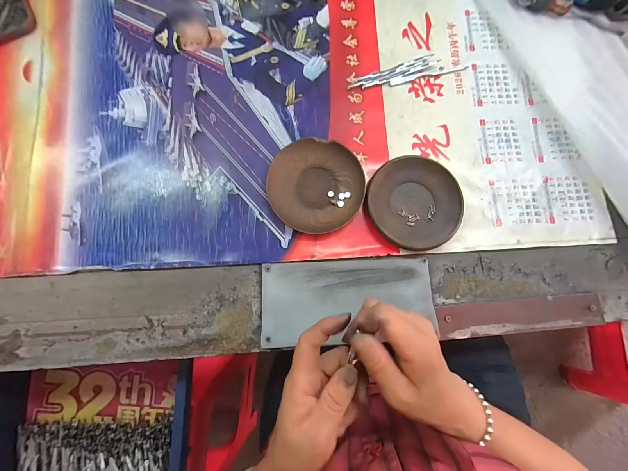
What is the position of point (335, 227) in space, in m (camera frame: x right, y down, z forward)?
(0.025, -0.009, 0.328)

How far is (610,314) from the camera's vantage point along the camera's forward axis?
13.05 inches

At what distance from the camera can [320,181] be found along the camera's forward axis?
34.0cm

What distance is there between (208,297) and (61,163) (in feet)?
0.795

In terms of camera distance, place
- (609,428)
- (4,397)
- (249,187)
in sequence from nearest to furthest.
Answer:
(249,187) → (4,397) → (609,428)

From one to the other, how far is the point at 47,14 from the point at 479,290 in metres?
0.653

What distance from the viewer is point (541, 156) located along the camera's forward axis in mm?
362

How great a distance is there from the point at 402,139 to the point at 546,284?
0.828ft

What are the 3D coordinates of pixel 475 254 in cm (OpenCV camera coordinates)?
(19.8, 2.3, 33.9)

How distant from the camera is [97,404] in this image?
17.87 inches

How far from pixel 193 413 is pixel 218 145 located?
438 mm

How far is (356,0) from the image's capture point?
1.252 feet

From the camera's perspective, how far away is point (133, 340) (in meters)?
0.312

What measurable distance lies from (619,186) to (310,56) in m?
0.422

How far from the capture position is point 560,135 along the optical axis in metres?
0.367

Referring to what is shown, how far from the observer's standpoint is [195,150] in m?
0.344

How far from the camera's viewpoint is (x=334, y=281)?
0.318 metres

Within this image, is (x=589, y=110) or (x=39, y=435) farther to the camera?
(x=39, y=435)

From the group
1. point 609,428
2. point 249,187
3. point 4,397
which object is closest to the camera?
point 249,187

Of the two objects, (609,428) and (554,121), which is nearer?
(554,121)

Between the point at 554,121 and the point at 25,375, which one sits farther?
the point at 25,375

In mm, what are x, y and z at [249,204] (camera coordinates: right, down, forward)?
(-78, -38, 336)

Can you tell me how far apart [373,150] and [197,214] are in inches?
9.21
